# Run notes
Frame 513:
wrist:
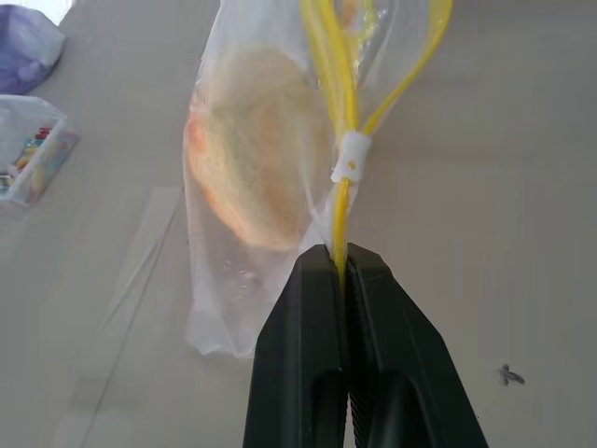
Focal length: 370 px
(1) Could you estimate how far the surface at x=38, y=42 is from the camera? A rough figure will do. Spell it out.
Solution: Fifty-five centimetres.
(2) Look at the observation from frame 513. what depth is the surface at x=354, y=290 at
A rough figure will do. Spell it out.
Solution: Seven centimetres.
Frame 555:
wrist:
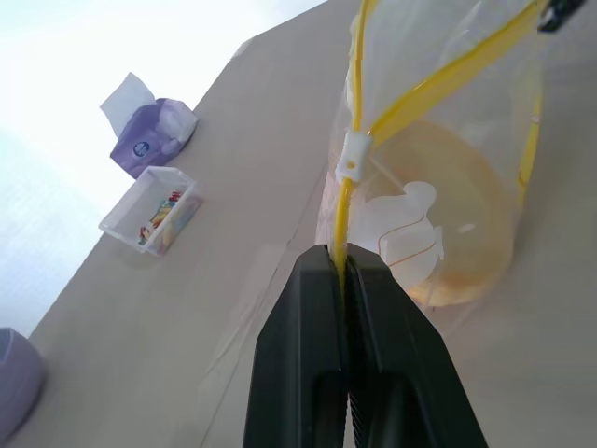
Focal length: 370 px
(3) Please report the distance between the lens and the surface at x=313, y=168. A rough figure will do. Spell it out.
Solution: Thirty-seven centimetres.
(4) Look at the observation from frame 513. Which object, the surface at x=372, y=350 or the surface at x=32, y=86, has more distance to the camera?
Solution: The surface at x=32, y=86.
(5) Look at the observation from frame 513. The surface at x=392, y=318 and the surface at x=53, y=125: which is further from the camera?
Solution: The surface at x=53, y=125.
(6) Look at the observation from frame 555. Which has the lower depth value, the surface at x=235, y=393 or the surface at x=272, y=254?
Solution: The surface at x=235, y=393.
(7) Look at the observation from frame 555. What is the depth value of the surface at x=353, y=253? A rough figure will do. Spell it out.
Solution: Eight centimetres.
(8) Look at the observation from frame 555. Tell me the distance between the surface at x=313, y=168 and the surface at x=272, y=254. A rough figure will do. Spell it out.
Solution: Ten centimetres.
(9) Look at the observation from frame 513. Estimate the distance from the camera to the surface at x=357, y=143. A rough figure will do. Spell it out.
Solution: Eight centimetres.
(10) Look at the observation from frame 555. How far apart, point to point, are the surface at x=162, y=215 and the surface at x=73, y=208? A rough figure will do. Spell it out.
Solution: Forty-four centimetres.
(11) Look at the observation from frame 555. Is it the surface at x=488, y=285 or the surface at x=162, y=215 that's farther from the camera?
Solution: The surface at x=162, y=215.
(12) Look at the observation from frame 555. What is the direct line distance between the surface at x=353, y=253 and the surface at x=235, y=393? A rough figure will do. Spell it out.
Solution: Twenty-two centimetres.
